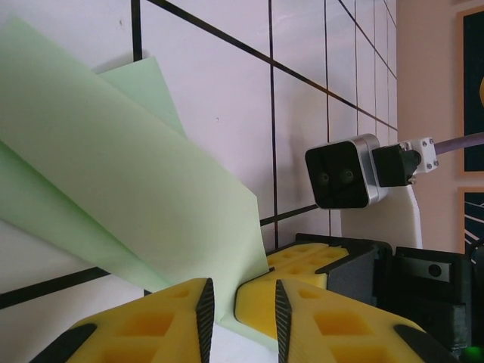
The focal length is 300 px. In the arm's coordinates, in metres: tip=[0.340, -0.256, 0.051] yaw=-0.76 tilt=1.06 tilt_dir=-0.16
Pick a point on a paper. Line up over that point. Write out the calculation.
Paper: at (145, 181)
Spot straight below the gripper: (159, 273)
Offset right in the image ≈ -0.008 m
Offset up in the image ≈ 0.036 m
Image right, in the arm's axes = (cos(yaw), sin(yaw)) = (cos(-0.76), sin(-0.76)) = (0.725, -0.689)
Image up, in the arm's axes = (-sin(yaw), cos(yaw)) = (0.689, 0.725)
Move = offset right · image right + offset up · image up = -0.008 · (0.725, -0.689) + 0.036 · (0.689, 0.725) = (0.019, 0.032) m
New position = tip + move = (0.340, -0.256) + (0.019, 0.032) = (0.359, -0.224) m
Length of the move = √(0.019² + 0.032²) = 0.037 m
Lined up before moving (within 0.02 m)? 0.037 ≥ 0.02, so no
